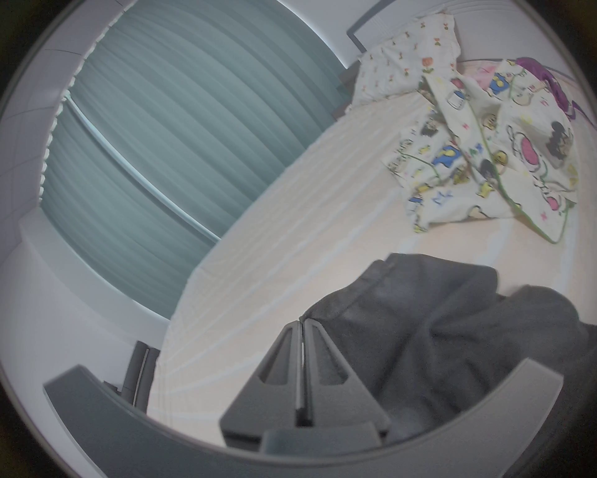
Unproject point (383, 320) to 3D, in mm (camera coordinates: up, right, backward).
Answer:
(-67, 70, -115)

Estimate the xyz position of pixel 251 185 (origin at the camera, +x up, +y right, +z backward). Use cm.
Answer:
(43.0, -37.5, -122.5)

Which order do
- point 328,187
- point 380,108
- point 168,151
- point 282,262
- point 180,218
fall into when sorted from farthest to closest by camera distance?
point 180,218 > point 168,151 > point 380,108 > point 328,187 > point 282,262

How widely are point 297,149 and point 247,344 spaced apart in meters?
1.285

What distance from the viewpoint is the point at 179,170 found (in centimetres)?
102.0

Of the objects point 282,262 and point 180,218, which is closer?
point 282,262

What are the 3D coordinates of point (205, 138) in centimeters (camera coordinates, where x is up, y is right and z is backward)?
(73.9, -68.2, -96.7)

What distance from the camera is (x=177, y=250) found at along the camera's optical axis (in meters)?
1.311

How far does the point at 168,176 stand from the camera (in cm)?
101.4

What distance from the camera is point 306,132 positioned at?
3.655 ft

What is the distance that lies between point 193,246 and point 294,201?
4.248 ft

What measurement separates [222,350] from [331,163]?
0.564m

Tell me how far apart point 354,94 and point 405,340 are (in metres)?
1.137

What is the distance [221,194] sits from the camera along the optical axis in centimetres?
119.9

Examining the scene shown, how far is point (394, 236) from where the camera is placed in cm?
17.9

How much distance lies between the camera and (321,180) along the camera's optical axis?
17.19 inches

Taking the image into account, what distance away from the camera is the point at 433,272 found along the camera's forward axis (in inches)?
4.41

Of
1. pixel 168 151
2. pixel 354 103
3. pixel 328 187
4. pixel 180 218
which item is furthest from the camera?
pixel 180 218

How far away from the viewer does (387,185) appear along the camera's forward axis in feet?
0.780

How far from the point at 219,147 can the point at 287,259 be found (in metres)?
1.157

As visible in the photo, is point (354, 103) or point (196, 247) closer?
point (354, 103)

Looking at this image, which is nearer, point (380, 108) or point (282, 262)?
point (282, 262)

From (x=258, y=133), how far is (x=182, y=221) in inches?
37.77
